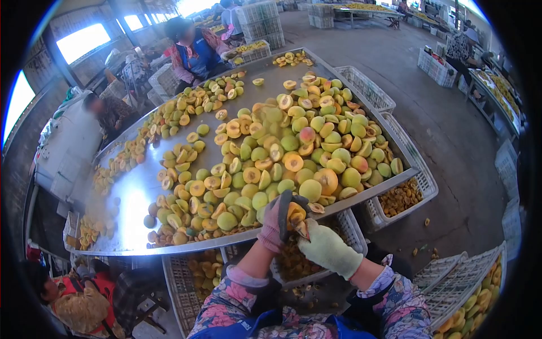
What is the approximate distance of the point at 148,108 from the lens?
2.303m

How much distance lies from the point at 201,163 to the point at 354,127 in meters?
0.634

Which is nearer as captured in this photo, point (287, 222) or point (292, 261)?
point (287, 222)

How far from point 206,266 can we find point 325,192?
707 millimetres

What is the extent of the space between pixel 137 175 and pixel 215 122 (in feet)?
1.932

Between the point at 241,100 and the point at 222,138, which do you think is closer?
the point at 222,138

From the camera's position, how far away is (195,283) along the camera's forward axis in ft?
2.406

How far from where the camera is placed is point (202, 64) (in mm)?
1139

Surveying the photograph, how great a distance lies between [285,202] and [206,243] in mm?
286

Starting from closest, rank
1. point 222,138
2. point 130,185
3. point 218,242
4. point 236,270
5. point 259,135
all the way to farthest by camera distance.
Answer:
1. point 236,270
2. point 218,242
3. point 259,135
4. point 222,138
5. point 130,185

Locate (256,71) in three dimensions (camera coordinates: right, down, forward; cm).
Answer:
(-6.5, -62.8, 99.6)

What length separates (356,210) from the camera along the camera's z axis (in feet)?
2.533

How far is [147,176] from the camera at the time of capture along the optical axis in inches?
32.46

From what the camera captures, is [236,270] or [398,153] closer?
[236,270]

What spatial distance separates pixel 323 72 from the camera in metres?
0.852

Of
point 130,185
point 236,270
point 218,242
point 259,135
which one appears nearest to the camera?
point 236,270

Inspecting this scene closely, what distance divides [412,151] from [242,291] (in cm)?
92.9

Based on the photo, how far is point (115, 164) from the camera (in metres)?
0.861

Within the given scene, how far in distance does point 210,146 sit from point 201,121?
204 mm

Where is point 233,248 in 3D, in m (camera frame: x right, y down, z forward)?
(-0.156, 0.370, 0.724)

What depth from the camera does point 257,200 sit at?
0.478 metres

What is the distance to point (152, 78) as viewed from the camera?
154.0 centimetres

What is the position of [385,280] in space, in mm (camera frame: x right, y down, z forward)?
(225, 213, 218)
